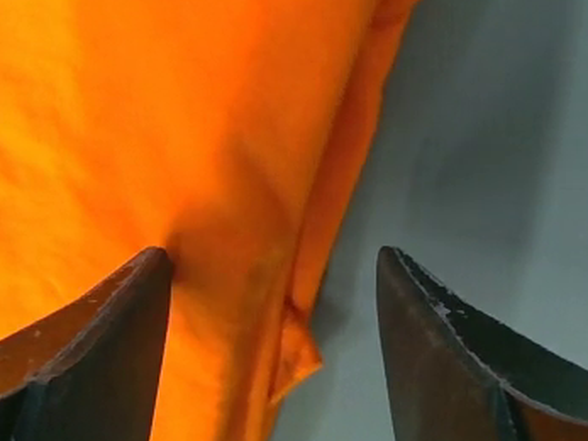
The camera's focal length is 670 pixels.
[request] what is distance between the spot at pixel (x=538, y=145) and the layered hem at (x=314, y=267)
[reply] about 6 cm
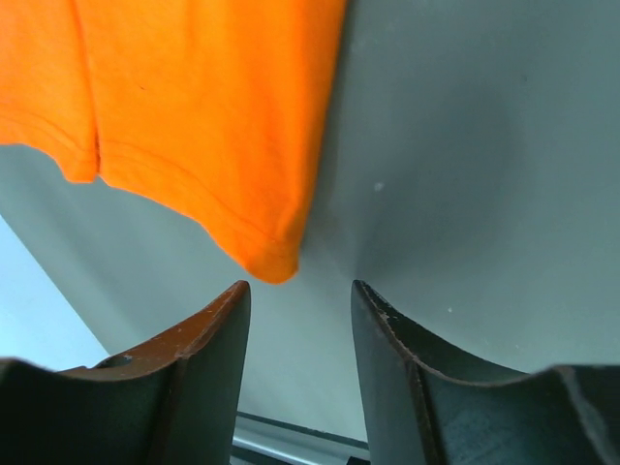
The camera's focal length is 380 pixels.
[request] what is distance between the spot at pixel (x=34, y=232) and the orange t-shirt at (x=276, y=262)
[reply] about 31 cm
